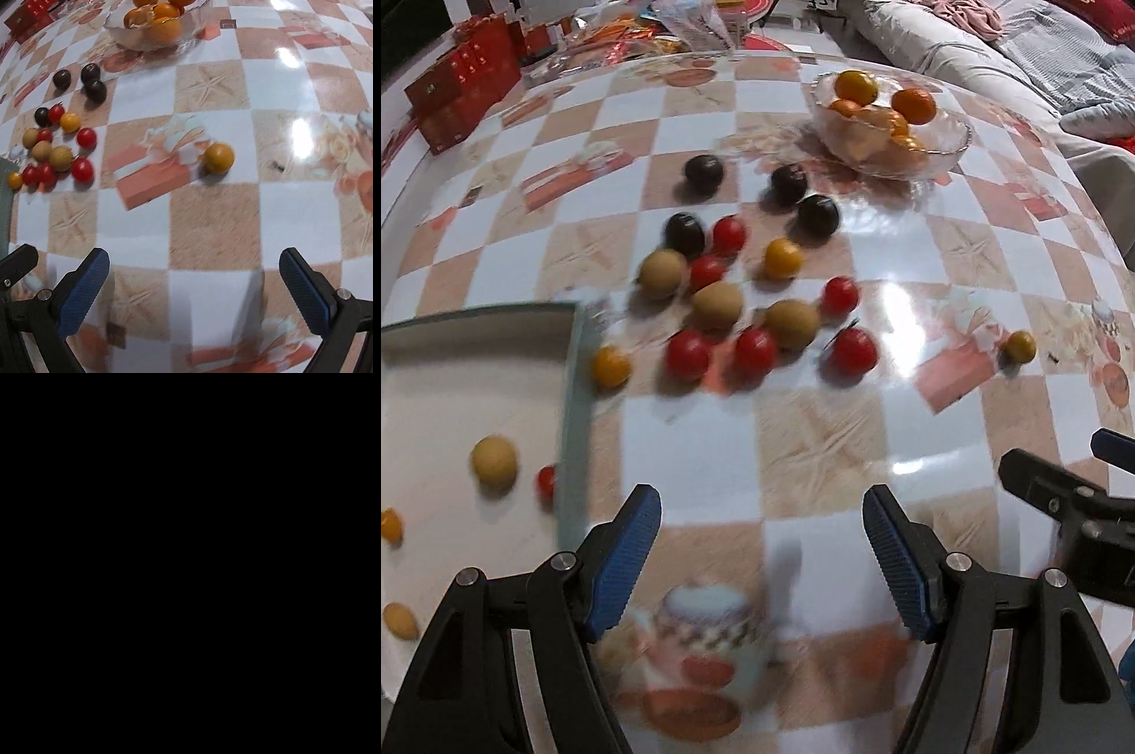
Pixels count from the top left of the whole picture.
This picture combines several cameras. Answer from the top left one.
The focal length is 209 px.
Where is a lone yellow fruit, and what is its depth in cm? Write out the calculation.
Location: (219, 158)
Endpoints: (205, 169), (232, 147)
Span in the image = √((232 − 205)² + (169 − 147)²) = 35 px
True span ≈ 2.4 cm
Distance from the camera = focal length × true span / span in the image = 209 × 2.4 / 35 = 14.3 cm
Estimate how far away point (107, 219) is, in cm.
16.3
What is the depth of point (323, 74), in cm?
15.8
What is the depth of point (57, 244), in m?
0.167
